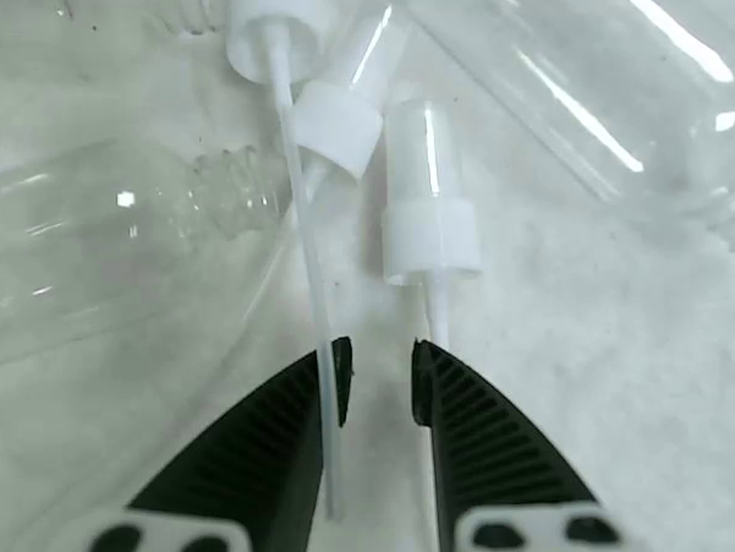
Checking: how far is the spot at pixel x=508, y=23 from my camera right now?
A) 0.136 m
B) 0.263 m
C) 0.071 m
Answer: A
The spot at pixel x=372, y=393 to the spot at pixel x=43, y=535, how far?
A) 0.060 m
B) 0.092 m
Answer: B
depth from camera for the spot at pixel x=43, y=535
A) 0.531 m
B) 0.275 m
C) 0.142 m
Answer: C
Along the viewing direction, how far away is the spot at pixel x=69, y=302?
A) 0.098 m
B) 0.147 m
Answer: B
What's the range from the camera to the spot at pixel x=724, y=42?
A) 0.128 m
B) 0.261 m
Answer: A
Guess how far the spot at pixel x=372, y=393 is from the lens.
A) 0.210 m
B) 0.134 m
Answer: B
